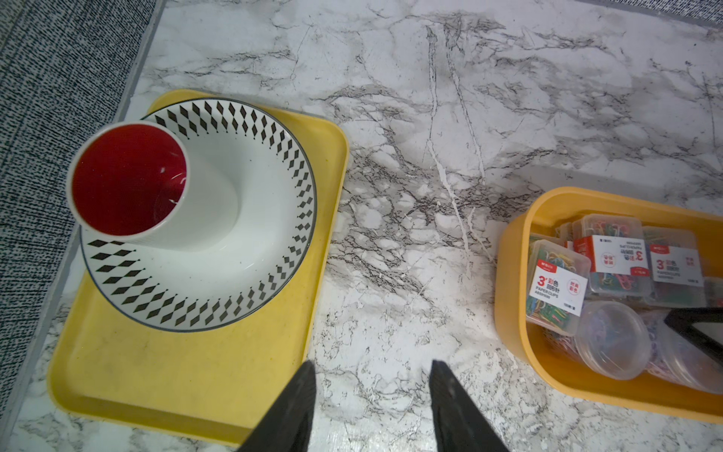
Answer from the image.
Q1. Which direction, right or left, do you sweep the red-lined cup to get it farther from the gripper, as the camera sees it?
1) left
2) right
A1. 1

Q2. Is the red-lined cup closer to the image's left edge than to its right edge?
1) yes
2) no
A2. 1

